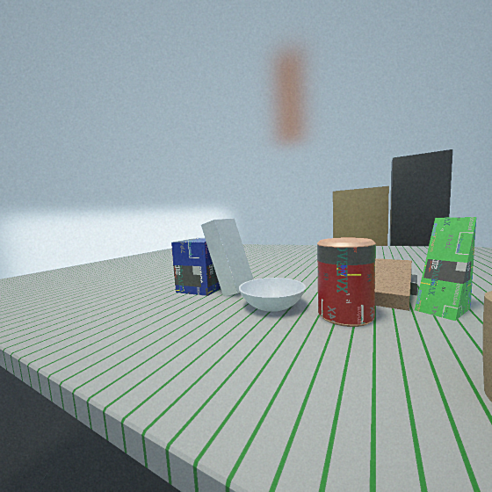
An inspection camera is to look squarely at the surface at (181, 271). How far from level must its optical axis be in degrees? 0 deg.
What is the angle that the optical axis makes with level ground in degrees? 7 deg.
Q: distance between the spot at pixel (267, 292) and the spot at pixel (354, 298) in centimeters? 16.4 cm.
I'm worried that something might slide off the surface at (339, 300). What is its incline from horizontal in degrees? 90 deg.
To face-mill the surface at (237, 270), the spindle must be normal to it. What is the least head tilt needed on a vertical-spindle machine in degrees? 74 deg.
